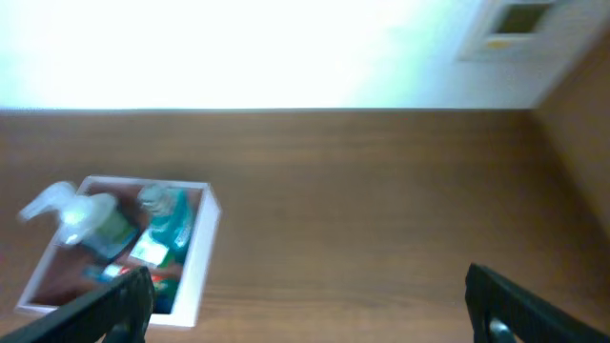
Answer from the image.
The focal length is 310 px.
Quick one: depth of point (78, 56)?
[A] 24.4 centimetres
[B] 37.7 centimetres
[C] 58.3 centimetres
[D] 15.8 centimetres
[C]
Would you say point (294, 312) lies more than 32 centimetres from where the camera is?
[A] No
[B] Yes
[B]
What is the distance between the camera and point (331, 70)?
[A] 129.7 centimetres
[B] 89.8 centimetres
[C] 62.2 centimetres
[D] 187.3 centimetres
[C]
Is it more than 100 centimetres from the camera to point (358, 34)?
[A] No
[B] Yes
[A]
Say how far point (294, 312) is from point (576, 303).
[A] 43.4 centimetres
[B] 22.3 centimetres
[A]
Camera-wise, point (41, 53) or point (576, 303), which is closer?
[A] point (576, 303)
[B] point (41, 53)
[A]
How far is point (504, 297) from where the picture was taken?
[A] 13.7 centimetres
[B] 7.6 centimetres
[B]
